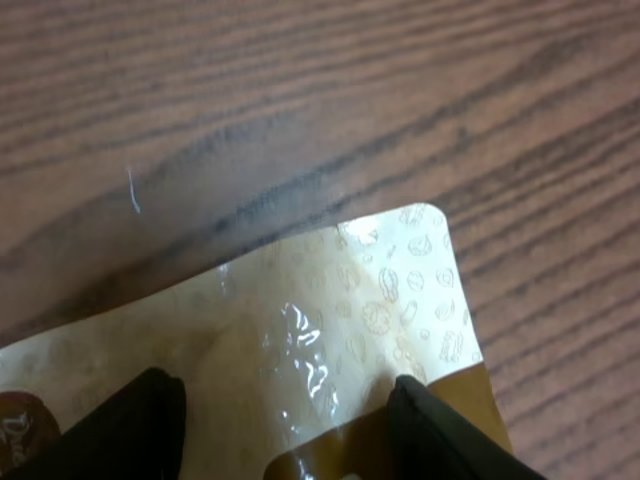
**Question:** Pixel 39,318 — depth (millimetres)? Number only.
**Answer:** 94

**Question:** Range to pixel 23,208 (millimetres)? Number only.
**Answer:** 96

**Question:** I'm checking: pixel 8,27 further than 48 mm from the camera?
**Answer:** Yes.

